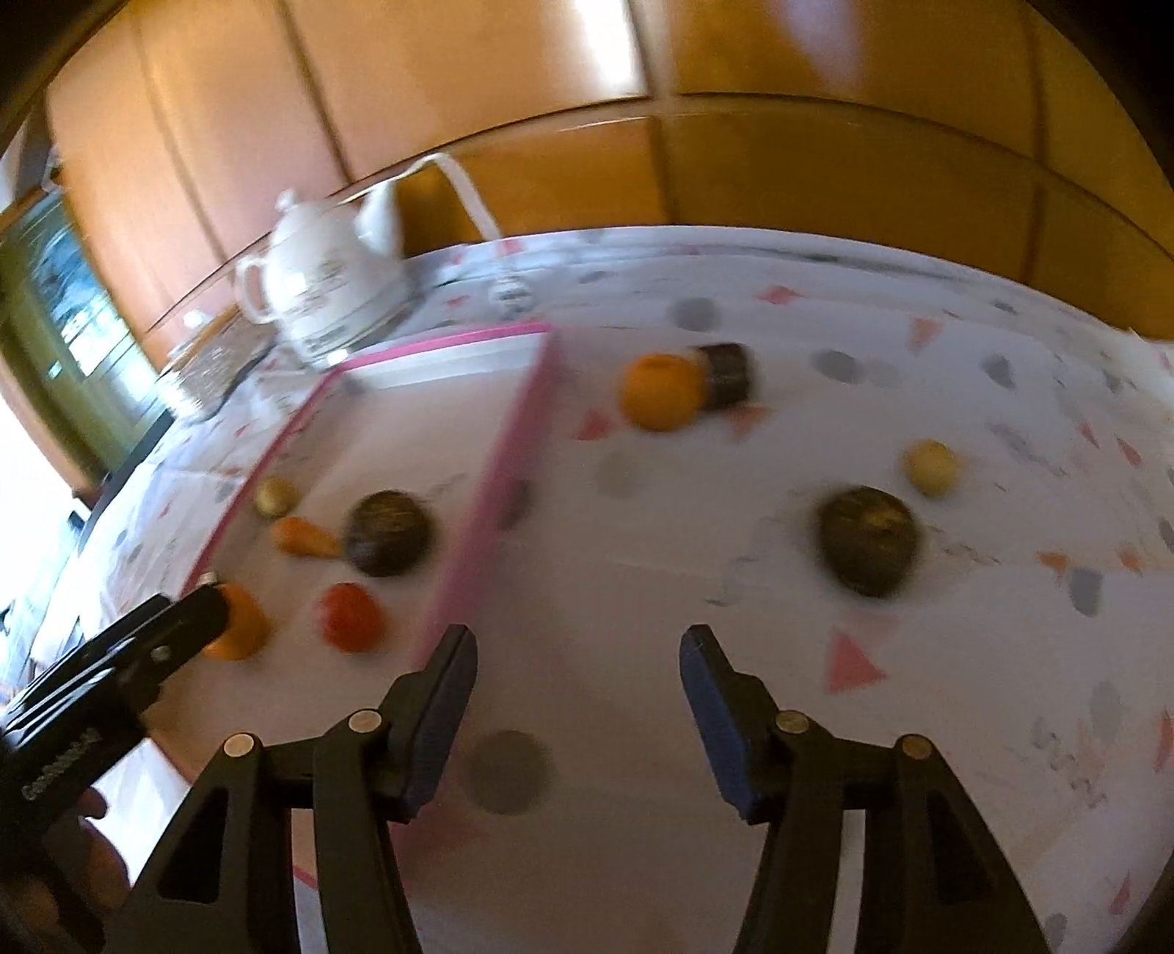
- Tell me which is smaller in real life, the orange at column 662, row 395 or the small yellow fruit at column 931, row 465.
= small yellow fruit
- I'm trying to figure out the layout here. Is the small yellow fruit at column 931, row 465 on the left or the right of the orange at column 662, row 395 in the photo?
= right
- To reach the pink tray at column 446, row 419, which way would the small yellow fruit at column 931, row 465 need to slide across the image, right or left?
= left
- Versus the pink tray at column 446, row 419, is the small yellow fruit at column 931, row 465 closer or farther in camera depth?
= closer
